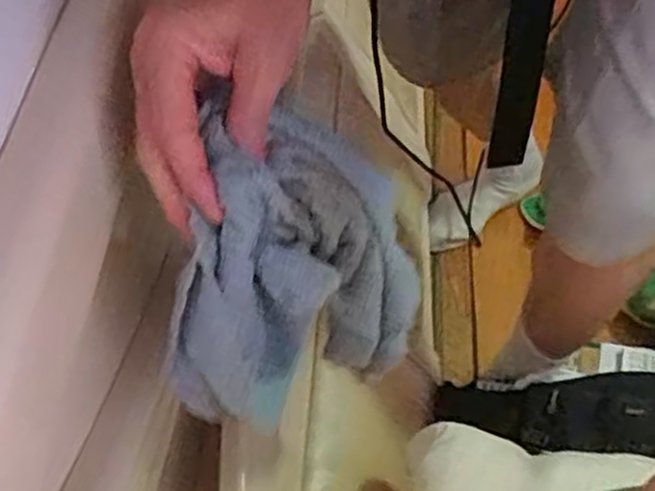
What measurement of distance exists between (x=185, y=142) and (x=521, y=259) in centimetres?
92.0

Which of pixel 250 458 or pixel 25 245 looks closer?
pixel 25 245

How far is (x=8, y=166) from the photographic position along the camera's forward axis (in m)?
0.337

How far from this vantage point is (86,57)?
0.374 m

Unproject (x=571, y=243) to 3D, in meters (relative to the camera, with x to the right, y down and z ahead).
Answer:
(0.182, -0.002, 0.585)

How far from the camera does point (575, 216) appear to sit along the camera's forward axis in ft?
1.897

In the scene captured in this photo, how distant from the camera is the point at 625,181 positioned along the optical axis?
55.2cm

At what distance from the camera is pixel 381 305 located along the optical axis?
0.429 metres

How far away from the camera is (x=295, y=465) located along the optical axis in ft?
1.988

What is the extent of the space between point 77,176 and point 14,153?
29mm

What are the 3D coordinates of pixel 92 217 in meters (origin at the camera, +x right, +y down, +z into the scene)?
(-0.111, -0.013, 0.358)

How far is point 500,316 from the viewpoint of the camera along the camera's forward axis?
1.159m

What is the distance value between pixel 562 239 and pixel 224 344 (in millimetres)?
326

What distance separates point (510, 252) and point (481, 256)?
1.84 inches

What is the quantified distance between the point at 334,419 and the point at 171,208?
36.2cm

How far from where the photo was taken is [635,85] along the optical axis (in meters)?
0.528

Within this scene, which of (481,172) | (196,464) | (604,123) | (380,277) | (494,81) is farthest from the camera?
(481,172)

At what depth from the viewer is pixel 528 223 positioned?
1198 millimetres

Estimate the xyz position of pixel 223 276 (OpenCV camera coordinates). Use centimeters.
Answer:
(-4.7, 1.4, 34.5)

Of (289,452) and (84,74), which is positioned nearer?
(84,74)

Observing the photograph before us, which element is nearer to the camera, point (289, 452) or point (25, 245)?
point (25, 245)

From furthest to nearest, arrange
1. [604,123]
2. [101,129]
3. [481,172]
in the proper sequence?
1. [481,172]
2. [604,123]
3. [101,129]

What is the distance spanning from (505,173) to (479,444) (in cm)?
70.1
